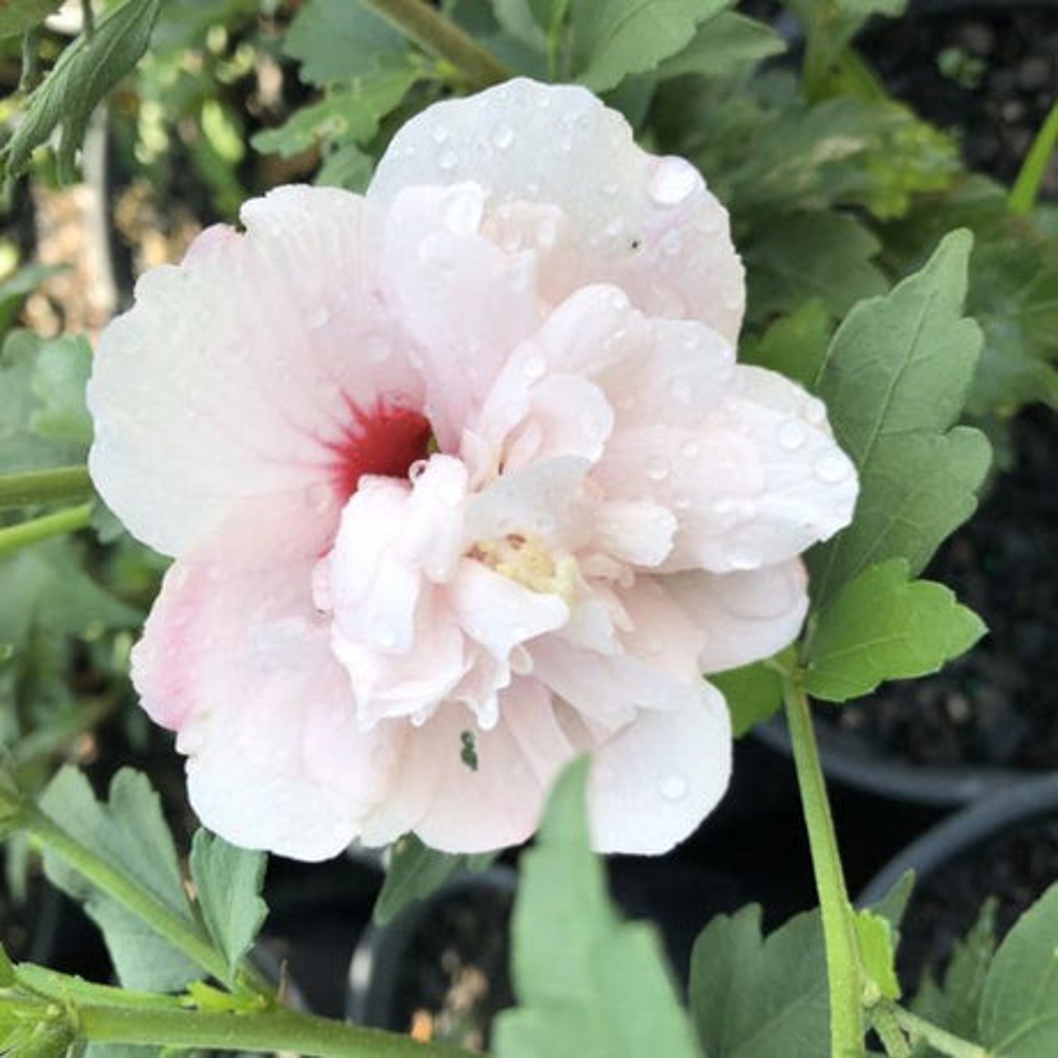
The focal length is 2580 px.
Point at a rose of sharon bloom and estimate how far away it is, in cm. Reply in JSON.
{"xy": [463, 488], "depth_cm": 25.0}
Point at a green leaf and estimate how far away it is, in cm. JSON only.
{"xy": [902, 422], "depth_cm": 29.2}
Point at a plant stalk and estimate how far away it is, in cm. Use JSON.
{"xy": [129, 895], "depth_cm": 31.4}
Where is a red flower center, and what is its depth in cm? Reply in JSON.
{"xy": [380, 442], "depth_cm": 26.8}
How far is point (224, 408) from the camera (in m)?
0.256
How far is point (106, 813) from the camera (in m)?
0.344
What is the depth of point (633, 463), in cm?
25.6
